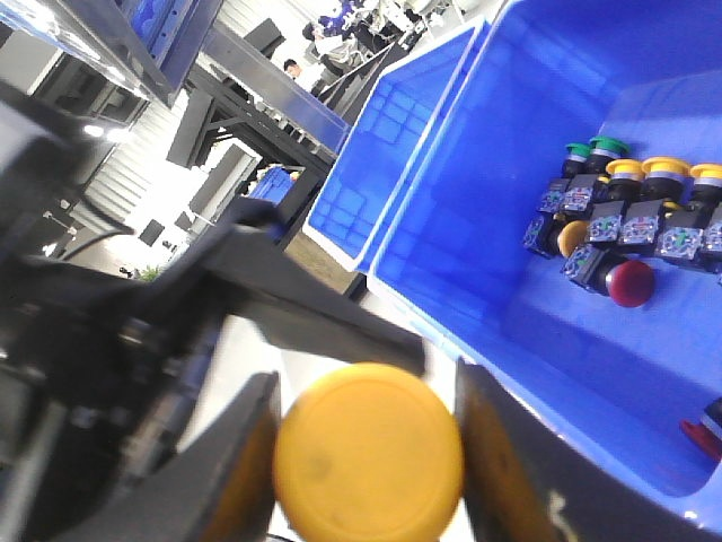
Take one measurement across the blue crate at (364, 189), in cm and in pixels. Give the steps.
True size ≈ 31.2 cm
Edges: (332, 254), (439, 45)
Apparent size = √((439 − 332)² + (254 − 45)²) = 235 px
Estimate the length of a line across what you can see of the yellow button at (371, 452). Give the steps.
True size ≈ 3.5 cm
Edges: (275, 452), (461, 452)
Apparent size = 461 − 275 = 186 px
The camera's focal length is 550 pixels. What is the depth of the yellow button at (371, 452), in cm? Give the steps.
Distance from the camera = focal length × true size / apparent size = 550 × 3.5 / 186 = 10.3 cm
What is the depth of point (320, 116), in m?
1.020
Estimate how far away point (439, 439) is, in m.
0.105
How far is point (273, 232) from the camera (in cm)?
19.7
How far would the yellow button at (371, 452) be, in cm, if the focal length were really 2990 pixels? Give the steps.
Distance from the camera = focal length × true size / apparent size = 2990 × 3.5 / 186 = 56.3 cm
